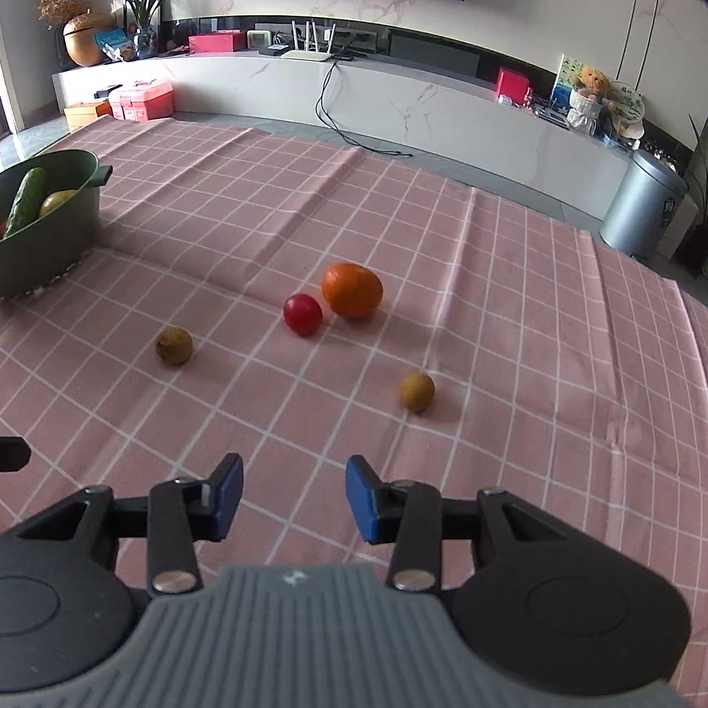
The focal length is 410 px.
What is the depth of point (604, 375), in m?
0.291
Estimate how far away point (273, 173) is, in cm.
46.6
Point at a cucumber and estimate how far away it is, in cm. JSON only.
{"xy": [34, 188], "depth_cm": 33.9}
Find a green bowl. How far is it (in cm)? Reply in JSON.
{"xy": [36, 254], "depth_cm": 29.6}
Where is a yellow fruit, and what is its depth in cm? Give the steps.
Pixel: (417, 386)
Edge pixels: (417, 372), (417, 413)
Apparent span = 413 - 372 = 41 px
Real span ~ 2.7 cm
Distance from the camera = focal length * real span / apparent span = 410 * 2.7 / 41 = 27.0 cm
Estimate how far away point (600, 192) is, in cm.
118.8
